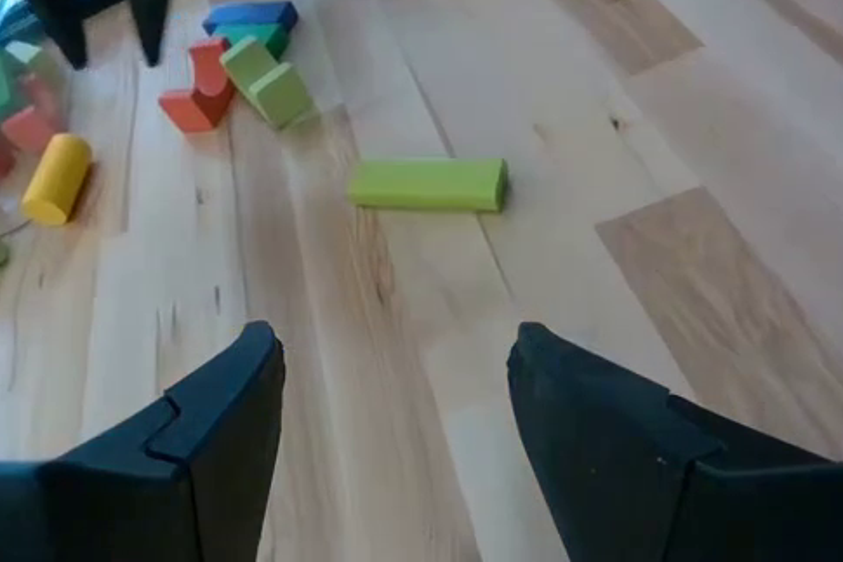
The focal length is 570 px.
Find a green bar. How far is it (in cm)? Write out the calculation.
Location: (426, 185)
Endpoints: (348, 186), (508, 186)
Apparent span = 508 - 348 = 160 px
Real span ≈ 7.8 cm
Distance from the camera = focal length * real span / apparent span = 570 * 7.8 / 160 = 27.8 cm
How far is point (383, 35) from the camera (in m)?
0.366
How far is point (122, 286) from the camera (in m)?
0.328
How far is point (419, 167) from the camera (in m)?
0.275
